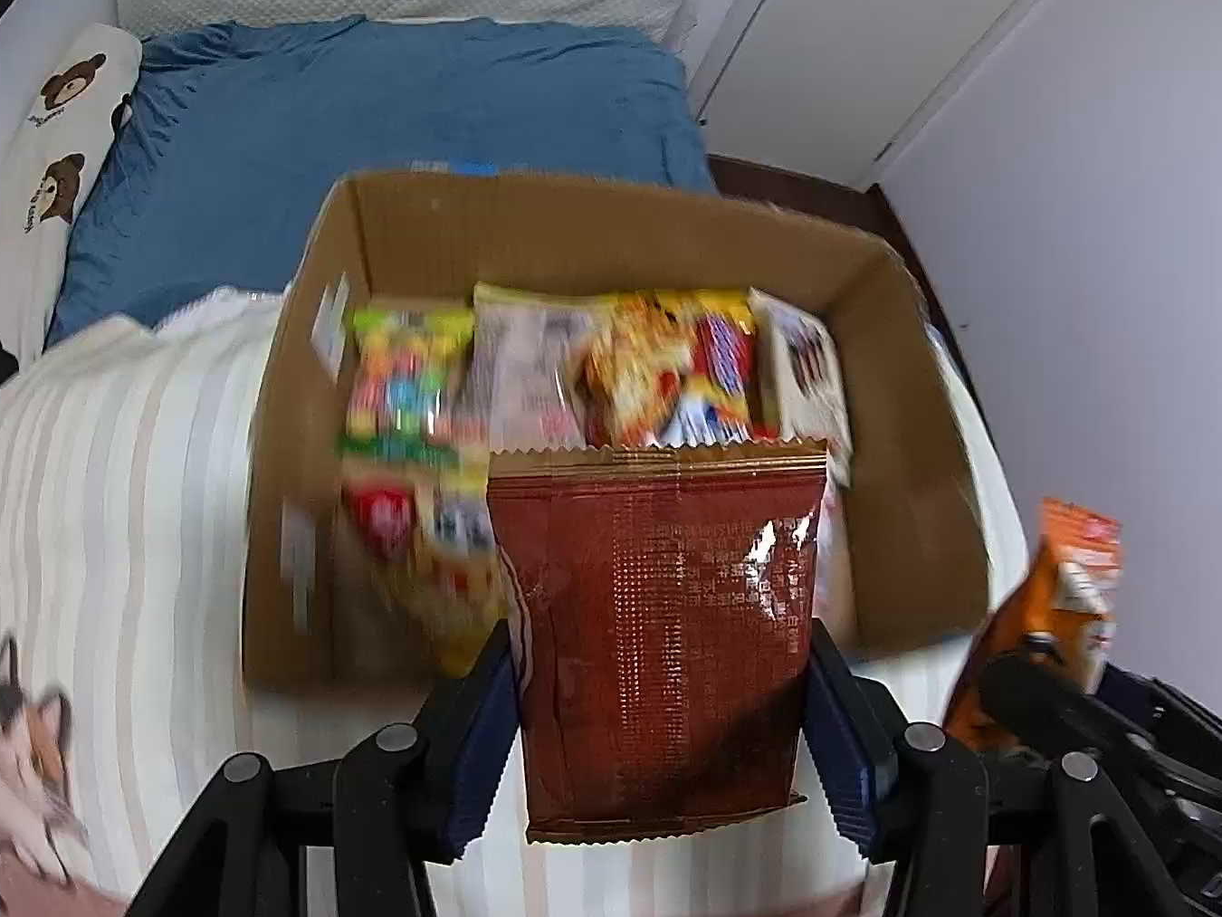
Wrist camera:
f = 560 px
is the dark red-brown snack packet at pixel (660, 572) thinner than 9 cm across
yes
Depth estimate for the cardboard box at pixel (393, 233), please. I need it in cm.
approx. 25.6 cm
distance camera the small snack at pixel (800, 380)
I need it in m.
approx. 0.329 m
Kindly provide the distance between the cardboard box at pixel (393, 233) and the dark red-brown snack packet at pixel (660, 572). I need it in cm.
approx. 26.0 cm
